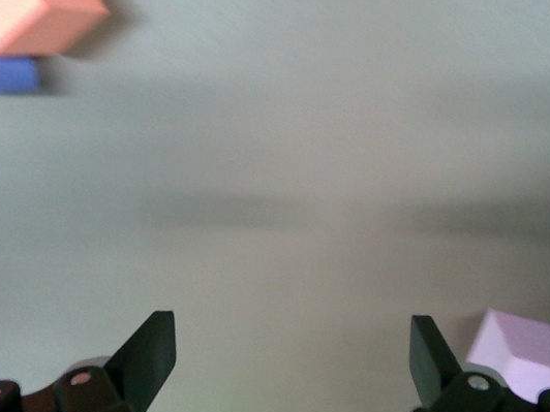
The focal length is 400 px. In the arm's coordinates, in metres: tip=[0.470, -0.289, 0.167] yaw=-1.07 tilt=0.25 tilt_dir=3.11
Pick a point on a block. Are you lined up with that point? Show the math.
Block: at (527, 350)
Going straight down, the gripper lands at: (333, 195)
Error right in the picture ≈ 0.153 m
Error up in the picture ≈ -0.109 m
Picture right, in the arm's axes = (cos(yaw), sin(yaw)) = (cos(-1.07), sin(-1.07)) = (0.480, -0.877)
Picture up, in the arm's axes = (-sin(yaw), cos(yaw)) = (0.877, 0.480)
Move = error right × picture right + error up × picture up = 0.153 × (0.480, -0.877) + (-0.109) × (0.877, 0.480) = (-0.022, -0.187) m
Goal = tip + move = (0.470, -0.289) + (-0.022, -0.187) = (0.448, -0.476) m
Distance to move = √((-0.022)² + (-0.187)²) = 0.188 m
Lined up (within 0.02 m)? 0.188 ≥ 0.02, so no
